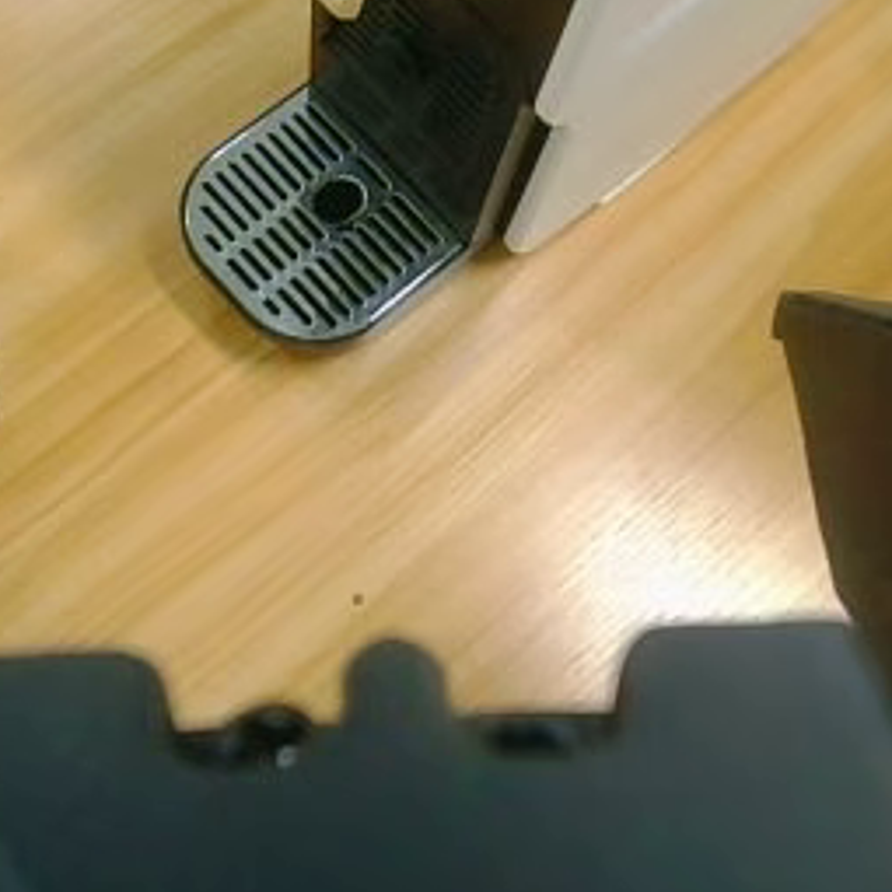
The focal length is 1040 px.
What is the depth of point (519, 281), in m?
0.386
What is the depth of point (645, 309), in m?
0.387
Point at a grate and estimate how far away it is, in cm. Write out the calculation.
Location: (306, 225)
Opposite edges: (224, 147), (390, 313)
Size in the image = sqrt((390 - 224)**2 + (313 - 147)**2) = 235 px
Physical size ~ 8.2 cm
Distance from the camera = focal length * physical size / size in the image = 1040 * 8.2 / 235 = 36.3 cm
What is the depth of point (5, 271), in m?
0.370
